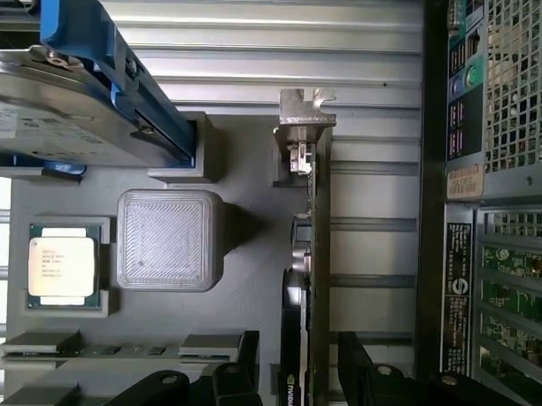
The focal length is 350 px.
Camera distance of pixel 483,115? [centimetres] Around 18.5cm.
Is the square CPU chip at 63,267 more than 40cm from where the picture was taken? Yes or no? No.
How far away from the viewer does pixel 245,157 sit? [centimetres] Around 23.6cm.
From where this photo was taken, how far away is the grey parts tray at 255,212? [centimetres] Around 23.4cm.
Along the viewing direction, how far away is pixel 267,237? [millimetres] Around 234mm.
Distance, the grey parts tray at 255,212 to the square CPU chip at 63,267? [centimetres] Around 12.6cm.
